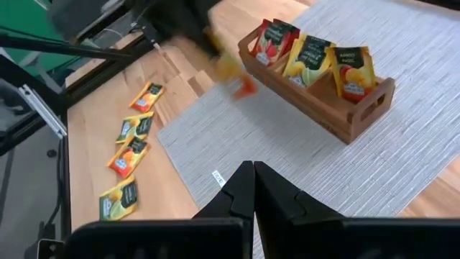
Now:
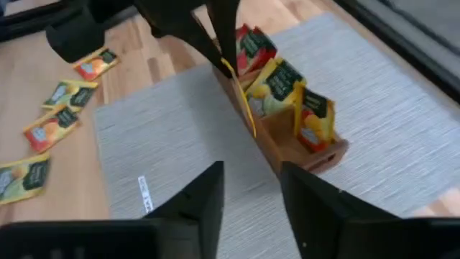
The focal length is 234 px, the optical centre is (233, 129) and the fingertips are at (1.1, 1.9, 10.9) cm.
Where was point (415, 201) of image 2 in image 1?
out of view
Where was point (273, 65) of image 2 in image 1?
[300, 43]
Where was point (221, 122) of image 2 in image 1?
[269, 108]
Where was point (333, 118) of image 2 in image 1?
[371, 63]
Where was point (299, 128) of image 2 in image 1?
[342, 87]
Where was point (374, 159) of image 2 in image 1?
[425, 93]
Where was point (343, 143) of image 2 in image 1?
[389, 81]
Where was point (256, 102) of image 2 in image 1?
[295, 80]
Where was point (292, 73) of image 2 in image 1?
[319, 42]
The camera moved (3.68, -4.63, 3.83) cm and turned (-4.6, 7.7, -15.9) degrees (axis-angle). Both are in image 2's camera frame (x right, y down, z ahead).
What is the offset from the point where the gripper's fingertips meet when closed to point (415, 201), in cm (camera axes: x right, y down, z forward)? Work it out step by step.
In image 1: out of view, so can't triangulate
Depth by eye ≈ 27.0 cm
Right of the camera ≈ 21.2 cm
Down from the camera ≈ 8.3 cm
From the fingertips = (right, down, depth) - fingertips = (21.2, 8.3, 27.0) - (1.1, 1.9, 10.9) = (20.1, 6.4, 16.1) cm
Is that point where the fingertips would close? no
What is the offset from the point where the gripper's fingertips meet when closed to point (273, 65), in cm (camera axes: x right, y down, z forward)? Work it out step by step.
In image 1: (300, 43)
Lens distortion: small
Corrected for the turn = (300, 43) rotated by (4.6, -7.7, 15.9) degrees = (292, 42)
Shift in y = 42 - 65 = -23 px
Pixels from centre = 42 - 129 = -87 px
Depth = (focal length * move down - pixels from centre * move ahead) / shift = (234 * (-4.63) - (-87) * 3.83) / (-23) = (-1083.42 - (-333.21)) / (-23) = -750.21 / (-23) = 32.6 cm
Right of the camera = (x - centre x) * depth / focal length = (273 - 233) * 32.6 / 234 = 5.6 cm
Down from the camera = (y - centre y) * depth / focal length = (65 - 129) * 32.6 / 234 = -8.9 cm
From the fingertips = (right, down, depth) - fingertips = (5.6, -8.9, 32.6) - (1.1, 1.9, 10.9) = (4.5, -10.8, 21.7) cm
Is that point where the fingertips would close? no
